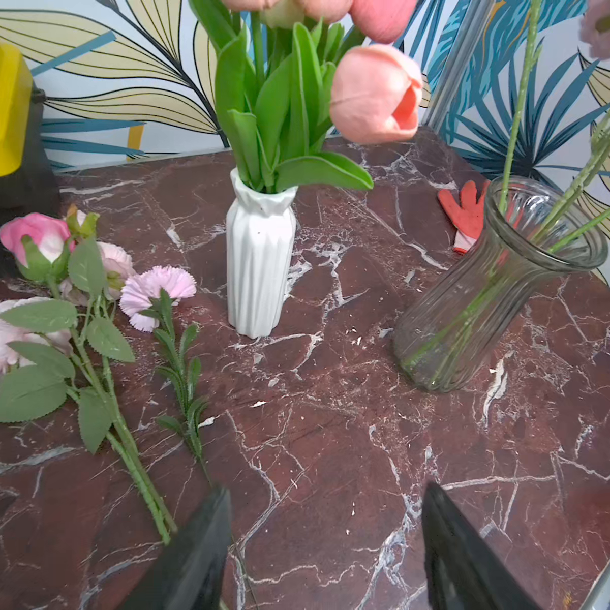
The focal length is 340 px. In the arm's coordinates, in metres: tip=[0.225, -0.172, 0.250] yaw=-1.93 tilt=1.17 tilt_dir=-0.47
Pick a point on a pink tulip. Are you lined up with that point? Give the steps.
Pink tulip: pixel (377, 85)
Spot straight below the gripper: (251, 567)
Gap right in the image: about 0.008 m
Gap up in the image: about 0.126 m
Image right, in the arm's axes = (cos(yaw), sin(yaw)) = (cos(-1.93), sin(-1.93)) = (-0.352, -0.936)
Image up, in the arm's axes = (-sin(yaw), cos(yaw)) = (0.936, -0.352)
Move = gap right * image right + gap up * image up = 0.008 * (-0.352, -0.936) + 0.126 * (0.936, -0.352) = (0.115, -0.052) m
New position = tip + move = (0.225, -0.172) + (0.115, -0.052) = (0.340, -0.224) m
Distance to move = sqrt(0.115^2 + (-0.052)^2) = 0.126 m
Lined up (within 0.02 m)? 0.126 >= 0.02, so no
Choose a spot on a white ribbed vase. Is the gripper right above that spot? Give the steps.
White ribbed vase: pixel (262, 223)
Spot straight below the gripper: (251, 567)
Gap right in the image: about -0.031 m (measured parallel to the ground, though from here the point appears right of the landing spot)
Gap up in the image: about 0.201 m
Image right, in the arm's axes = (cos(yaw), sin(yaw)) = (cos(-1.93), sin(-1.93)) = (-0.352, -0.936)
Image up, in the arm's axes = (-sin(yaw), cos(yaw)) = (0.936, -0.352)
Move = gap right * image right + gap up * image up = -0.031 * (-0.352, -0.936) + 0.201 * (0.936, -0.352) = (0.199, -0.042) m
New position = tip + move = (0.225, -0.172) + (0.199, -0.042) = (0.424, -0.214) m
Distance to move = sqrt(0.199^2 + (-0.042)^2) = 0.203 m
Lined up (within 0.02 m)? 0.203 >= 0.02, so no
